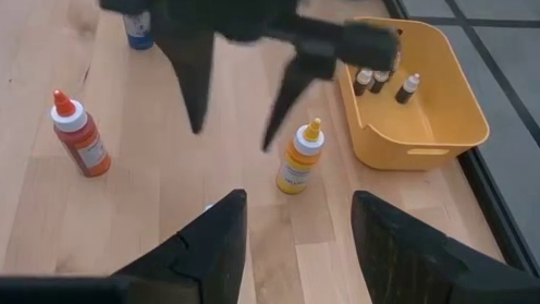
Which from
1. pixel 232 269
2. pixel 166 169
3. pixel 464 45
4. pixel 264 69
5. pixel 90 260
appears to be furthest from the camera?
pixel 464 45

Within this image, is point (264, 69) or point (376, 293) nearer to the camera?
point (376, 293)

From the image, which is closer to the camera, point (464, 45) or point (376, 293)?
point (376, 293)

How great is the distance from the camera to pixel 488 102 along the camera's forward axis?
177.1cm

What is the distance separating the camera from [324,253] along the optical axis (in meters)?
0.38

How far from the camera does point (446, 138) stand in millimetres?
455

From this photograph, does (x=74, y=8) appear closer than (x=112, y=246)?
No

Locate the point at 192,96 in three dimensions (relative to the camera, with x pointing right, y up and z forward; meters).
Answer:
(-0.053, 0.038, 0.241)

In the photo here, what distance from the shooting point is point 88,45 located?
0.48 meters

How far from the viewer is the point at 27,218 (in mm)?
349

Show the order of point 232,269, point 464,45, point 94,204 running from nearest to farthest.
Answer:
1. point 232,269
2. point 94,204
3. point 464,45

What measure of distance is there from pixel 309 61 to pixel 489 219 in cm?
34.8

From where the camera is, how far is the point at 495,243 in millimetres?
412

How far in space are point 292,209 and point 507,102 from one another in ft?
6.09

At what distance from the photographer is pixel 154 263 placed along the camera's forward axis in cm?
6.4

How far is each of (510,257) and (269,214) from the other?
0.904 feet

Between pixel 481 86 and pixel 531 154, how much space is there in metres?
0.42

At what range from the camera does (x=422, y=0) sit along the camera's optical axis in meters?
2.22

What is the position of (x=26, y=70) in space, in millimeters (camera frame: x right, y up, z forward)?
(-312, 105, 445)

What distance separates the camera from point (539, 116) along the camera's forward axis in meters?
1.77

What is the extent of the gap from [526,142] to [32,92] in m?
1.94

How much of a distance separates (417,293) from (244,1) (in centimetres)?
13.4

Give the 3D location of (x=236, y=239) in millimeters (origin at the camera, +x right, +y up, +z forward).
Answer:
(-8, -22, 89)
